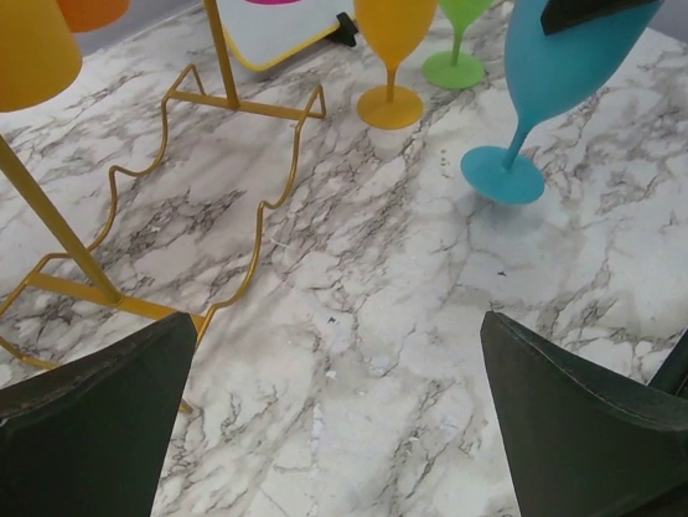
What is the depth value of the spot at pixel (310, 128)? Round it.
54 cm
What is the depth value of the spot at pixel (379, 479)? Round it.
33 cm
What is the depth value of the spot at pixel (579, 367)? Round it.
10 cm
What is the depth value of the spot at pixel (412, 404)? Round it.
36 cm
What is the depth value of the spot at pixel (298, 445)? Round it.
35 cm
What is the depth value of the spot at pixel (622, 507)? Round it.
7 cm
